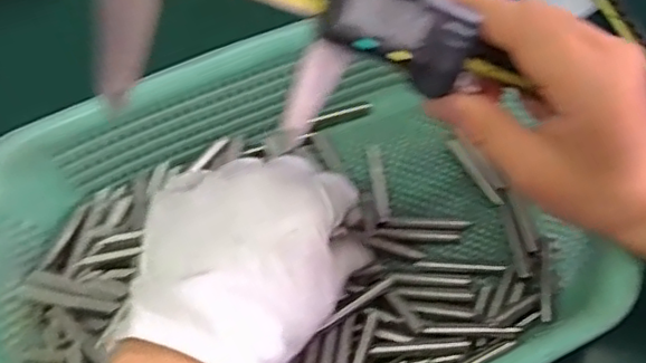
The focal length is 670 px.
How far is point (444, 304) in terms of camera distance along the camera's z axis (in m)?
0.351

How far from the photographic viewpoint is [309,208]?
28.4cm

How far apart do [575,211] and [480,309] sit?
4.00 inches

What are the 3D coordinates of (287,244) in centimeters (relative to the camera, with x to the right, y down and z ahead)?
(-1.2, 2.6, 27.7)

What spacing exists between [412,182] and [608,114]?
0.172 m

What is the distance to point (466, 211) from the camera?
0.374 meters

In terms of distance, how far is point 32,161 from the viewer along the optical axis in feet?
1.247

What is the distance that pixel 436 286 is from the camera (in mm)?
359

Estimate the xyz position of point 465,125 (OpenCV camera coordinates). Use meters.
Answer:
(0.057, -0.022, 0.256)

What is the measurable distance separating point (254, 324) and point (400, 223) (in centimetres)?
14.3

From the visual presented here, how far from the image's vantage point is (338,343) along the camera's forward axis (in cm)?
34.2

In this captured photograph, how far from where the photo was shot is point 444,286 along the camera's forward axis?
358mm

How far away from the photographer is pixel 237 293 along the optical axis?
10.39 inches

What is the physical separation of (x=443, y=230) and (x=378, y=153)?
0.208ft

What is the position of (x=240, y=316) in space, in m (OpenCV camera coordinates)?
(-0.028, 0.051, 0.261)

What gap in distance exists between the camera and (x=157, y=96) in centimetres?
39.1
